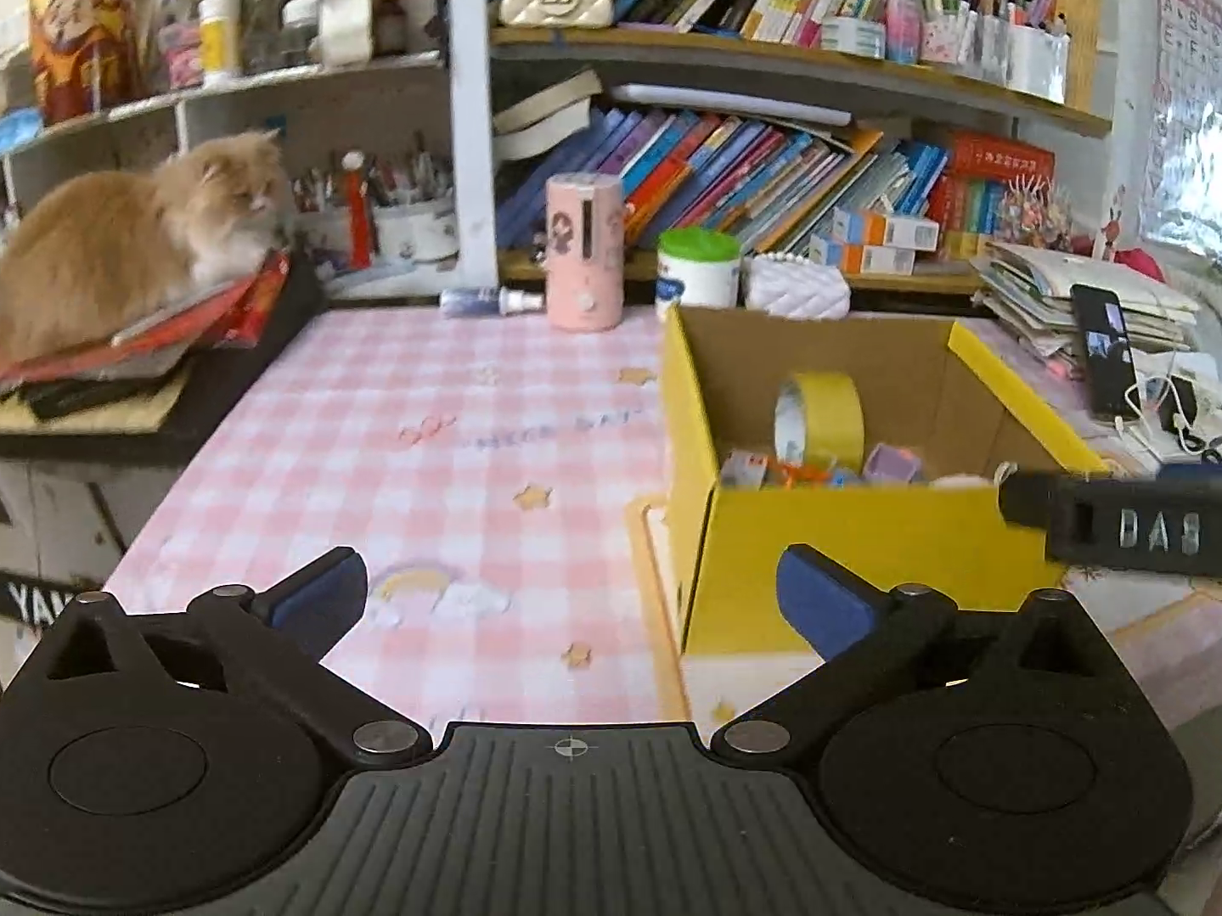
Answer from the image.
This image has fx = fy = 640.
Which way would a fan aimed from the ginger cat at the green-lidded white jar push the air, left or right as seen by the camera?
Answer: right
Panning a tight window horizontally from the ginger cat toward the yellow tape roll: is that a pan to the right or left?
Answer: right
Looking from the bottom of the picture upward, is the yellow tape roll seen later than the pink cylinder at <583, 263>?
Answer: no
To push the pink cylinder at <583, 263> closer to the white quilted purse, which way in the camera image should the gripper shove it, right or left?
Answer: right
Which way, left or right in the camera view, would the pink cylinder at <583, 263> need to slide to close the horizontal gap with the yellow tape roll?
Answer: right
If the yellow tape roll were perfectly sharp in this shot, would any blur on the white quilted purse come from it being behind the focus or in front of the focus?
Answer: behind the focus
